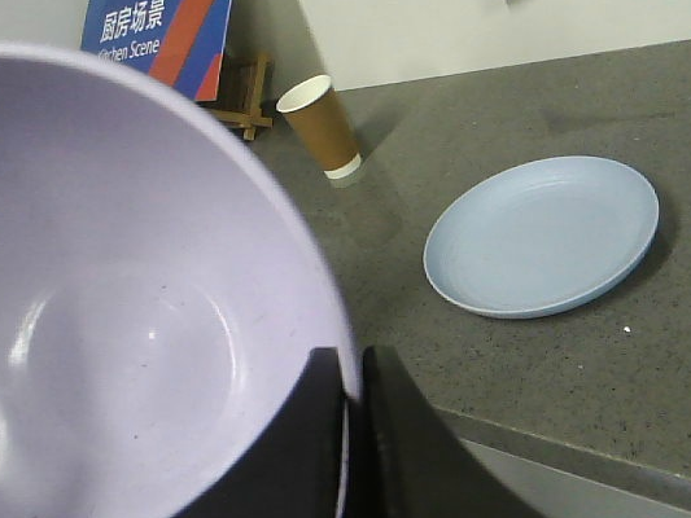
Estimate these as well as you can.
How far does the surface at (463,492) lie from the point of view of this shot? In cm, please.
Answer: 7.3 centimetres
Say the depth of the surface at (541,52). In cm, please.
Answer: 90.8 centimetres
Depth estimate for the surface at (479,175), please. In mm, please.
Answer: 769 millimetres
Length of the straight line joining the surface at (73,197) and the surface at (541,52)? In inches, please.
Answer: 34.5 inches
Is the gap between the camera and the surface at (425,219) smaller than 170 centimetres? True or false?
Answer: true
